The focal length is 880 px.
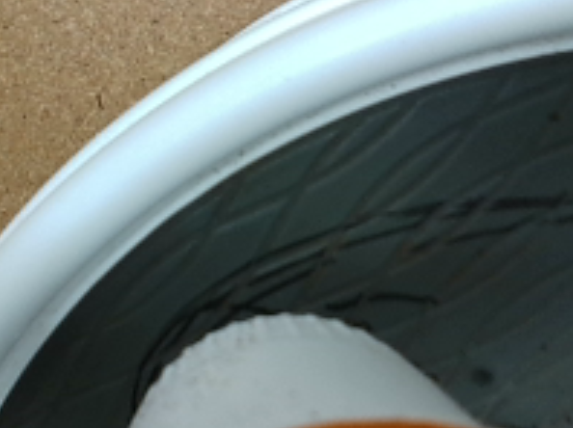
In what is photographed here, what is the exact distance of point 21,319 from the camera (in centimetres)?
14.6

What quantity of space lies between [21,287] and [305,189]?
4.9cm

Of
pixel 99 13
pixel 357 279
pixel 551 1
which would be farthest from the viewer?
pixel 99 13

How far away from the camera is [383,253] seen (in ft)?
0.48

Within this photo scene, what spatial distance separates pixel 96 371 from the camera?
0.16m

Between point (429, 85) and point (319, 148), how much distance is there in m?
0.02

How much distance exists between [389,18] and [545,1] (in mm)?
22

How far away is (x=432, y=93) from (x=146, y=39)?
0.19m

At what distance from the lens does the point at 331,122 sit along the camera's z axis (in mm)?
140

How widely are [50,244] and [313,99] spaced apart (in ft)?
0.16

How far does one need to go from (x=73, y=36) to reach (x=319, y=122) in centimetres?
19.7

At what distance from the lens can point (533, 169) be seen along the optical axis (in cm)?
14.0

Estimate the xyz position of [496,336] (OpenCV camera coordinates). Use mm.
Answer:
(35, 20, 150)

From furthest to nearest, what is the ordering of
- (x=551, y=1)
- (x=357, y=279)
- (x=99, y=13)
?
1. (x=99, y=13)
2. (x=357, y=279)
3. (x=551, y=1)

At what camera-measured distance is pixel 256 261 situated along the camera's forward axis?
0.487 feet

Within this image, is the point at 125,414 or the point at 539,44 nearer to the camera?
the point at 539,44

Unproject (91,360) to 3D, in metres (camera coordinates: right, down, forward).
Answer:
(-0.034, 0.026, 0.155)

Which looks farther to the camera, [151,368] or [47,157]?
[47,157]

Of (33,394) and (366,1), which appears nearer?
(366,1)

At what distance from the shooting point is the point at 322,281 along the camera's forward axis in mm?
149

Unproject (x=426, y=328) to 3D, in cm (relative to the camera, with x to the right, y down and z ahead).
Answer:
(2.4, 1.9, 15.0)

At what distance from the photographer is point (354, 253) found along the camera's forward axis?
147mm

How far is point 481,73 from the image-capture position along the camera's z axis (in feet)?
0.45
